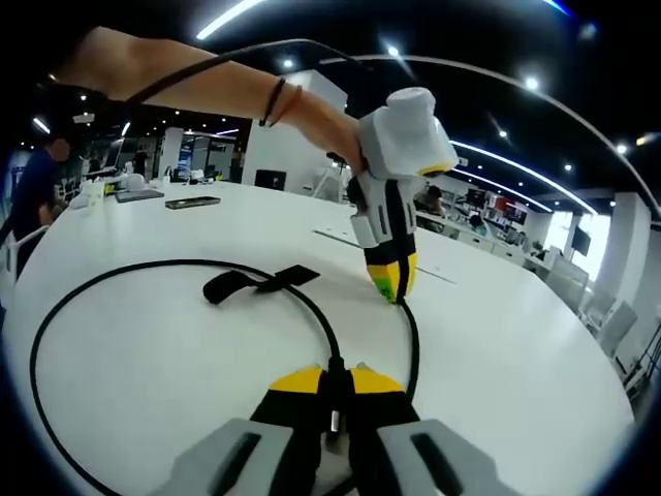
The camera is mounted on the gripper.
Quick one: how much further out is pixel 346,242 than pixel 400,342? 9.7 inches
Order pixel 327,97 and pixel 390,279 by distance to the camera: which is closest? pixel 390,279
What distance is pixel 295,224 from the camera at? 18.7 inches
